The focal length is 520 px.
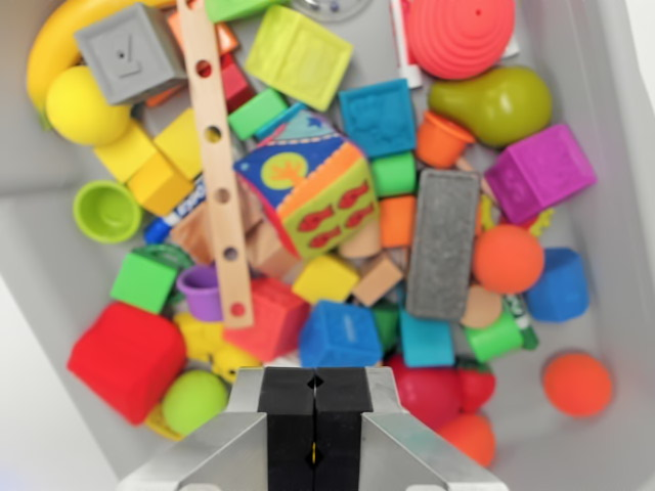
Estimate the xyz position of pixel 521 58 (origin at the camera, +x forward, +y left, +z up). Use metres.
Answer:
(0.454, -0.162, 0.163)

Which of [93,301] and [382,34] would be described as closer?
[382,34]

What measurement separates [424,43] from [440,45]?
14 millimetres

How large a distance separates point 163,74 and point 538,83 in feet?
0.951

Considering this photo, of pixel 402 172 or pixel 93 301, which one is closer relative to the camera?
pixel 402 172

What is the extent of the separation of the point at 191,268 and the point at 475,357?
0.978 feet

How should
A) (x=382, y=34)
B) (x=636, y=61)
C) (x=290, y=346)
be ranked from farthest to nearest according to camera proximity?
(x=290, y=346) → (x=382, y=34) → (x=636, y=61)

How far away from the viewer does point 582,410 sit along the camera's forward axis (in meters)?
0.507

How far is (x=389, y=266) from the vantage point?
0.464 metres

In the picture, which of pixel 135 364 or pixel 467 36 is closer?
pixel 467 36

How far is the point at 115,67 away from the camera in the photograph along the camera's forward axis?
0.387 meters

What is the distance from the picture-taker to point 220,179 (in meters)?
0.430

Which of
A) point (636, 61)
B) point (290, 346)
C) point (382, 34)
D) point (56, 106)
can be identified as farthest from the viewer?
point (290, 346)

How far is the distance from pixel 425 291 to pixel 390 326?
62 millimetres

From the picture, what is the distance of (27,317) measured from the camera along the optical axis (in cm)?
44.2

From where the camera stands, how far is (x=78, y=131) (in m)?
0.409

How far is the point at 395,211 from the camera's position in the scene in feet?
1.545

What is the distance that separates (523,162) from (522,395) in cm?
26.7

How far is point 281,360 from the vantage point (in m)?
0.474

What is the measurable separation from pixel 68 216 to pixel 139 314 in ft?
0.351

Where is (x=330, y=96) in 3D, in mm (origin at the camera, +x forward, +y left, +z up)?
(418, 4, 121)

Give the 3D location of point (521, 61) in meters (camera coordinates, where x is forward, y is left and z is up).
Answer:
(0.454, -0.163, 0.161)

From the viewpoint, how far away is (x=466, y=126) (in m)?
0.435
